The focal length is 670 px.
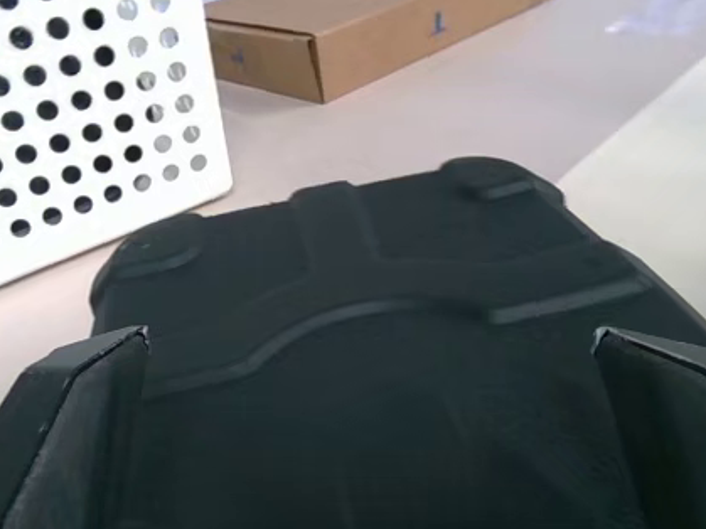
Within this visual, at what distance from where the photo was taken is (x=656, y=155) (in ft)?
1.070

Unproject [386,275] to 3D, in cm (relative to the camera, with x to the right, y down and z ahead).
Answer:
(0.8, 0.3, 15.8)

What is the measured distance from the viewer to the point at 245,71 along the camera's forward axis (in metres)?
0.484

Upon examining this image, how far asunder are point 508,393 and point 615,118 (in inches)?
11.38

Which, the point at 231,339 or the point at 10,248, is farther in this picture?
the point at 10,248

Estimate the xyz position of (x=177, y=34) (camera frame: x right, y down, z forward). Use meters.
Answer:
(-0.077, -0.101, 0.295)

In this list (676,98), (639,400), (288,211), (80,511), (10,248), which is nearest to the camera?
(80,511)

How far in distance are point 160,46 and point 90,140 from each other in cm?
5.1

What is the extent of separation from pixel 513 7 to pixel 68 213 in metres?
0.416

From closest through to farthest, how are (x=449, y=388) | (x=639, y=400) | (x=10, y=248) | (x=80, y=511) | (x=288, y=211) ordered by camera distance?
(x=80, y=511) < (x=639, y=400) < (x=449, y=388) < (x=288, y=211) < (x=10, y=248)

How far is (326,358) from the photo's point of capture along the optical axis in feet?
0.448

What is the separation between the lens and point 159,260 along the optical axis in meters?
0.168

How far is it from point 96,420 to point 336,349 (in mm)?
67

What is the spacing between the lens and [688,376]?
0.080 meters

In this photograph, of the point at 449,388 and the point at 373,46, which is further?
the point at 373,46

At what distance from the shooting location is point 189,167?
32.0cm

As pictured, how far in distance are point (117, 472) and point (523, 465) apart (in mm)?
63

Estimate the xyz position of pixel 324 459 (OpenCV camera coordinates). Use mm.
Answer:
(-5, 34, 113)

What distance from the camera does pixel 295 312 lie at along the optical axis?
0.150 meters

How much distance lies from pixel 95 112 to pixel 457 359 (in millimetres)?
218

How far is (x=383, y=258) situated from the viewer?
16.5 centimetres

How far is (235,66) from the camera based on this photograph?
490mm
